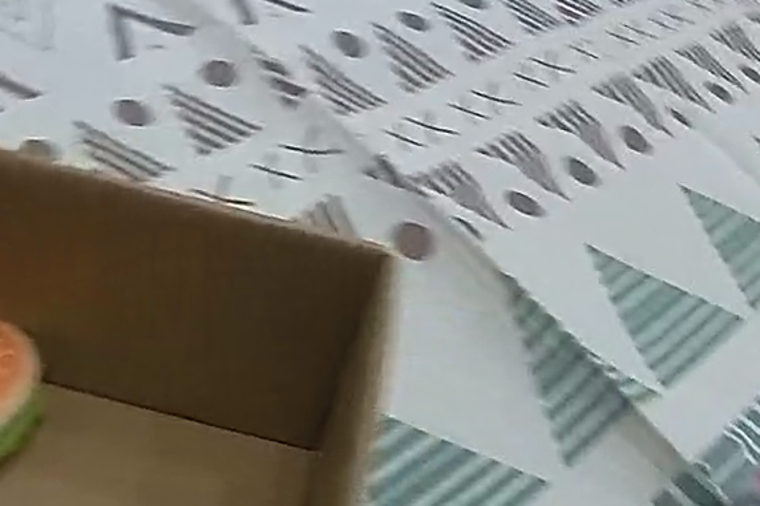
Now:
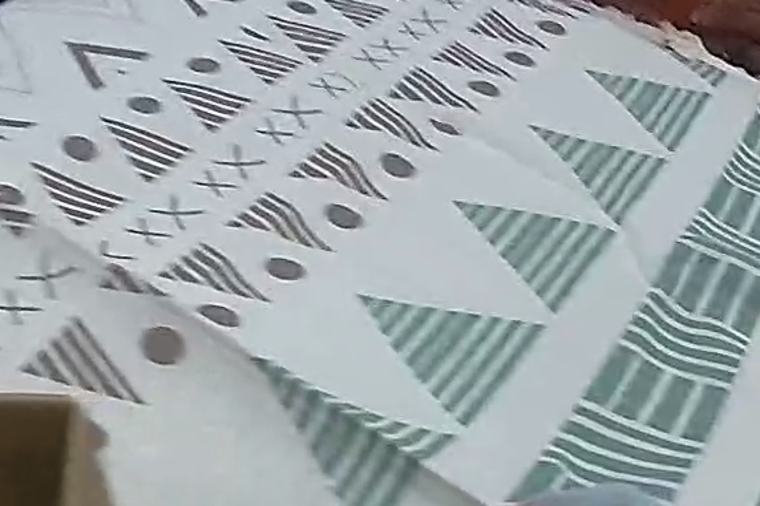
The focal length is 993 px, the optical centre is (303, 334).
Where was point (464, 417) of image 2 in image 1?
[664, 379]
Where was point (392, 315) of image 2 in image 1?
[614, 272]
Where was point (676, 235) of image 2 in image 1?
out of view
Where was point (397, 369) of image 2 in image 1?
[613, 320]
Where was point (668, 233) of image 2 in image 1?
out of view
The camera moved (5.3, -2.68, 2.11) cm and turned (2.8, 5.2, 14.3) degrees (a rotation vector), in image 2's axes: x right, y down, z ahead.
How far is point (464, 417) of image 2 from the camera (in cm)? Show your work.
Same point in image 1: (664, 379)
Lens distortion: too large to triangulate
Depth ≈ 37.7 cm
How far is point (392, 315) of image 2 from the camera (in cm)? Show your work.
Same point in image 1: (614, 272)
Lens distortion: too large to triangulate
Depth ≈ 41.1 cm
